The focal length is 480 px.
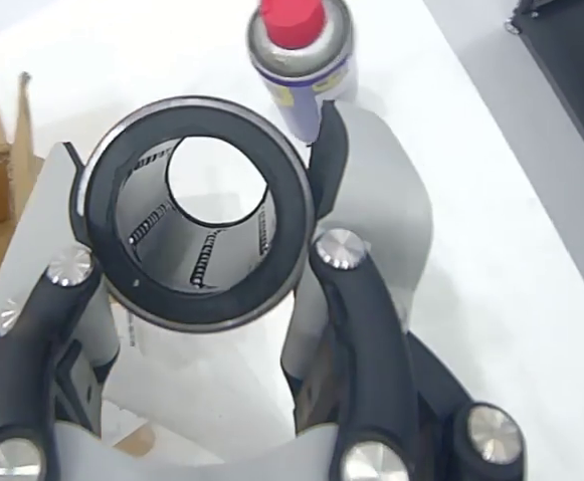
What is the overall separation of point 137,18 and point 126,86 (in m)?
0.078

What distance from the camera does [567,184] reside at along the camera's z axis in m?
0.954

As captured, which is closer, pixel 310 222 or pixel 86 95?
pixel 310 222

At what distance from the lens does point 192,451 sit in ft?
1.392

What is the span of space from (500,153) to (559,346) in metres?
0.148

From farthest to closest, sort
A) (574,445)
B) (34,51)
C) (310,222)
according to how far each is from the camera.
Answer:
(34,51)
(574,445)
(310,222)

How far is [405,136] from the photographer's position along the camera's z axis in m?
0.407

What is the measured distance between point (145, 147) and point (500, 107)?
1.033m

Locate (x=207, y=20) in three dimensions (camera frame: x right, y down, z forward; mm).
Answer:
(-85, -217, 442)

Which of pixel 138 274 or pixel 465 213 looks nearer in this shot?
pixel 138 274

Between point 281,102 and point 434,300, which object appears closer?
point 281,102

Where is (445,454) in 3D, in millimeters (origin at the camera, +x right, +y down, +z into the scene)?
(21, 30, 77)

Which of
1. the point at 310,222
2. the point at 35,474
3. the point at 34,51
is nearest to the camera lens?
the point at 35,474

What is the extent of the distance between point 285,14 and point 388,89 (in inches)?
7.67

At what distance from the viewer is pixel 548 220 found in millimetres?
391

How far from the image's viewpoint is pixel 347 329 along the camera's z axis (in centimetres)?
7.5

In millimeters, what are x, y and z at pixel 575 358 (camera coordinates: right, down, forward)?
(200, 84, 386)

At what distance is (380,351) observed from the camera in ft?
0.239

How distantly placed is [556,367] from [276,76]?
0.294 m

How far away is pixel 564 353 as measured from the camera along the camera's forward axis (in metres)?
0.387

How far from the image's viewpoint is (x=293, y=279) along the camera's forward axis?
9.6 centimetres

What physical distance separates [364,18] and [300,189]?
0.380 m

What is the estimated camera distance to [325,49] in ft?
0.836
